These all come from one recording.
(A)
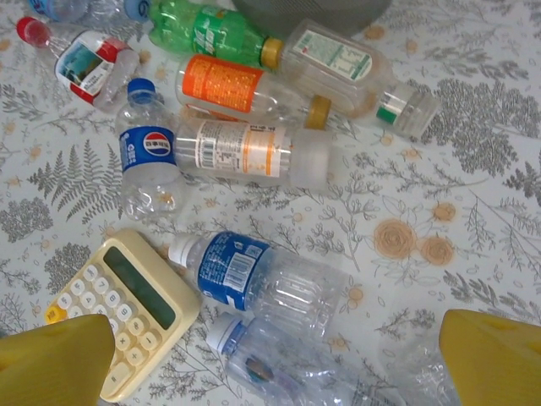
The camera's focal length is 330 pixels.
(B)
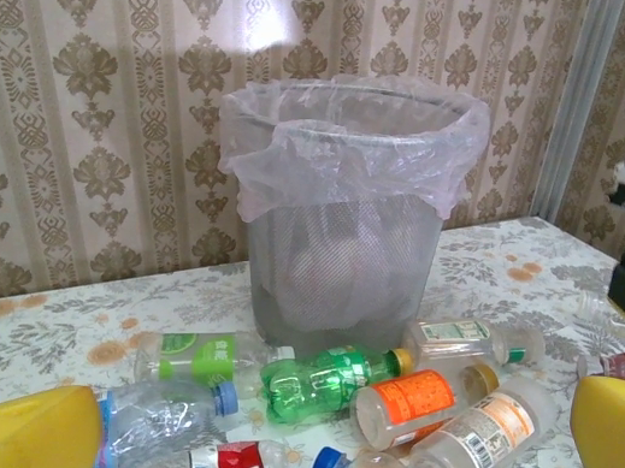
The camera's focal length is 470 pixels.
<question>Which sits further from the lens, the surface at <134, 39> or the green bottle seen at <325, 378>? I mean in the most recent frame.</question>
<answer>The surface at <134, 39></answer>
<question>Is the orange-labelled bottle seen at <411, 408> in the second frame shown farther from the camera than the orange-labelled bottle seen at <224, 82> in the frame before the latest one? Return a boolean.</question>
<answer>True</answer>
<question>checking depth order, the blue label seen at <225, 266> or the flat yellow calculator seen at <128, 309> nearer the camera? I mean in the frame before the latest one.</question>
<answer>The blue label</answer>
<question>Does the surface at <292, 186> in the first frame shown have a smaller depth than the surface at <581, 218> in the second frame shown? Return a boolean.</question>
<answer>True</answer>
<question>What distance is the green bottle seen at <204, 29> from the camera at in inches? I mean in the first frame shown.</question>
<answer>13.5 inches</answer>
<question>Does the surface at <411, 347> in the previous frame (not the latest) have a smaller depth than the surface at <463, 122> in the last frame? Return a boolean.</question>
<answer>True</answer>
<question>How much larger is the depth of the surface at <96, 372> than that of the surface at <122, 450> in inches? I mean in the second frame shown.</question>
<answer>5.0 inches</answer>
